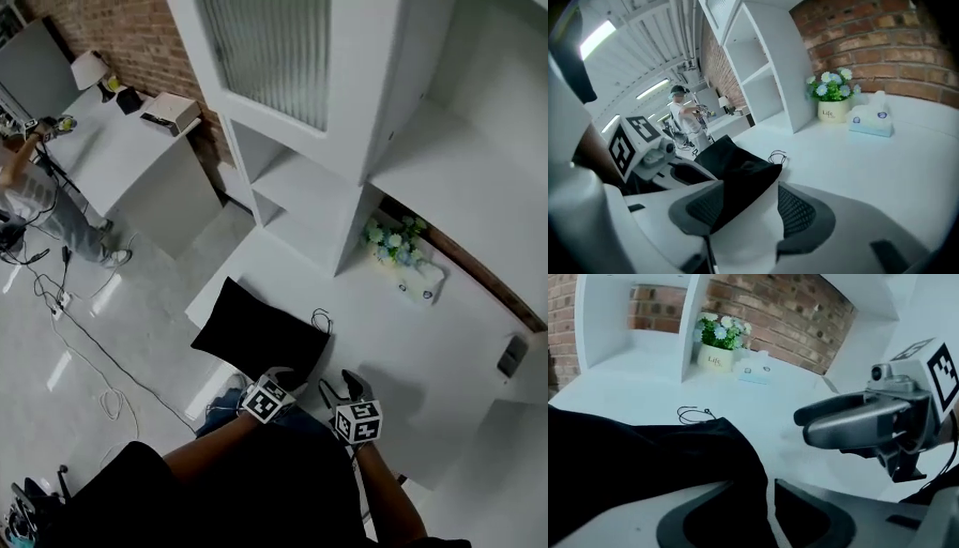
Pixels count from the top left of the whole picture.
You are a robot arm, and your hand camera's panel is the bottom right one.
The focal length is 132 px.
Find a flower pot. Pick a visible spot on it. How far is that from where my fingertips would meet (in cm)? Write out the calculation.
Where the fingertips would meet: pixel (766, 476), depth ≈ 11.0 cm
Flower pot: pixel (712, 356), depth ≈ 39.3 cm
Forward = object depth − fingertip depth = 39.3 − 11.0 = 28.3 cm
Right of the fingertips ≈ -15.2 cm
Down from the fingertips ≈ -24.4 cm
Distance = √(forward² + right² + down²) = √(28.3² + (-15.2)² + (-24.4)²) = 40.3 cm
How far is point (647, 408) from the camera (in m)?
0.206
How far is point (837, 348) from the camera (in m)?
0.695
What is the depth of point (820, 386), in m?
0.633
